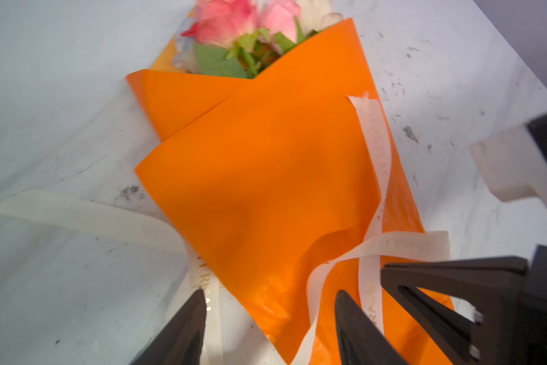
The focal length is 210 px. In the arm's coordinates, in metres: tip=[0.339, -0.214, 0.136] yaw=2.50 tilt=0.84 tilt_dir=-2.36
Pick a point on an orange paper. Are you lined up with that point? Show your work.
Orange paper: pixel (257, 175)
Going straight down, the gripper lands at: (253, 289)
Gap right in the image ≈ 0.000 m
Gap up in the image ≈ 0.090 m
Image right, in the arm's axes = (cos(yaw), sin(yaw)) = (cos(2.50), sin(2.50)) = (-0.801, 0.598)
Image up, in the arm's axes = (-sin(yaw), cos(yaw)) = (-0.598, -0.801)
Move = gap right * image right + gap up * image up = 0.000 * (-0.801, 0.598) + 0.090 * (-0.598, -0.801) = (-0.054, -0.072) m
New position = tip + move = (0.339, -0.214) + (-0.054, -0.072) = (0.285, -0.286) m
Length of the move = sqrt((-0.054)^2 + (-0.072)^2) = 0.090 m
Lined up (within 0.02 m)? 0.090 >= 0.02, so no
